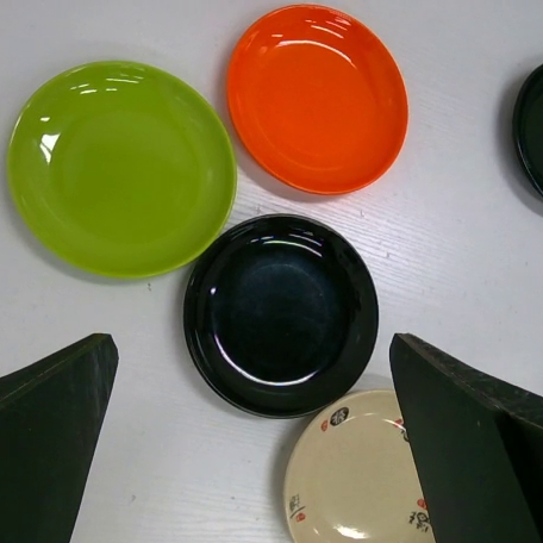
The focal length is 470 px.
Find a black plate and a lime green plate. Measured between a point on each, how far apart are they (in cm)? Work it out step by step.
Black plate: at (282, 314), depth ≈ 35.2 cm
Lime green plate: at (120, 166), depth ≈ 32.4 cm
Offset in the image plane ≈ 15.5 cm
Depth offset = 35.2 - 32.4 = 2.8 cm
Straight-line distance = √(offset in the image plane² + depth offset²) = √(15.5² + 2.8²) = 15.8 cm
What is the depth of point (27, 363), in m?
0.306
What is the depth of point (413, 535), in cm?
37.6
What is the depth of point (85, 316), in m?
0.317
